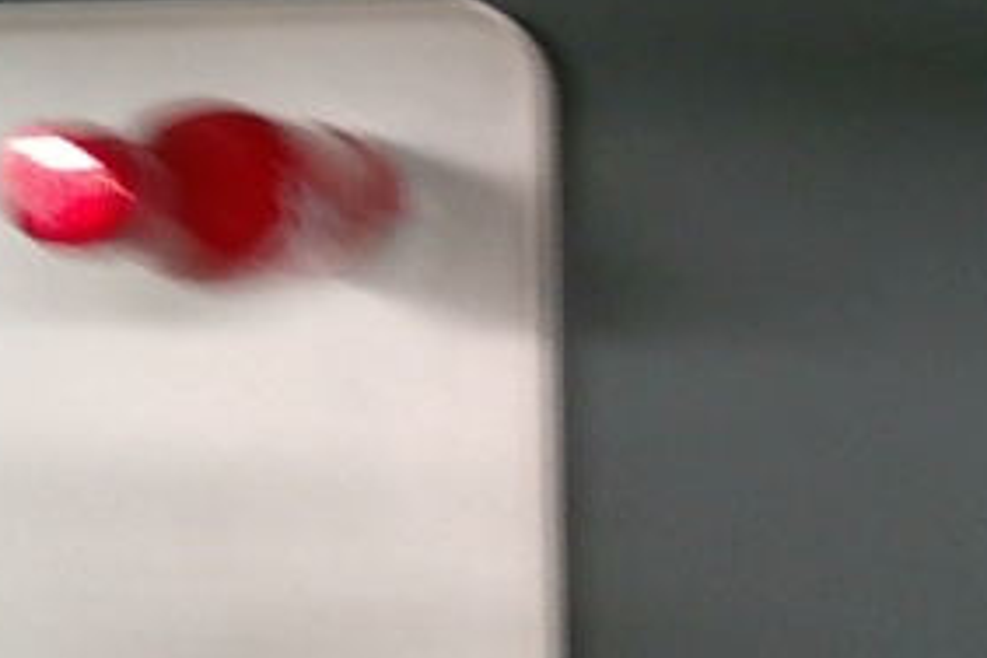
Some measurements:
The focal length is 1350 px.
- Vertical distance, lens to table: 46.7 cm
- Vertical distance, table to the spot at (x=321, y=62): 0.0 cm
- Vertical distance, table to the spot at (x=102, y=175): 16.6 cm
